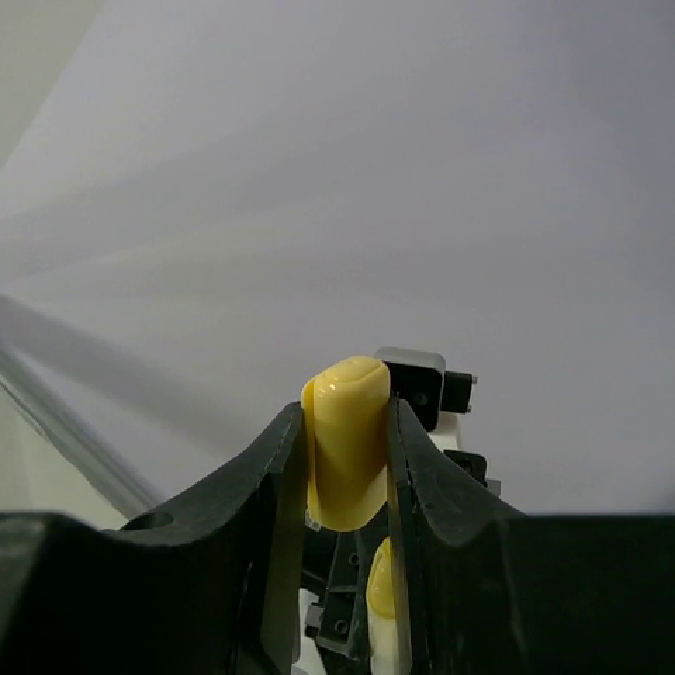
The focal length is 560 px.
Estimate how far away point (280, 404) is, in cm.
72.4
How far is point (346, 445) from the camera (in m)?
0.130
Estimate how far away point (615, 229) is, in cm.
59.7
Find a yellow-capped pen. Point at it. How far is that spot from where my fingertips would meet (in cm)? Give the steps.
Where the fingertips would meet: at (348, 413), depth: about 14.9 cm
Yellow-capped pen: at (345, 400), depth: about 12.9 cm
Ahead = object depth - fingertip depth = 12.9 - 14.9 = -2.0 cm
Right of the fingertips: about 0.0 cm
Down from the fingertips: about -0.6 cm
Total distance = sqrt(ahead^2 + right^2 + down^2) = sqrt((-2.0)^2 + 0.0^2 + (-0.6)^2) = 2.1 cm
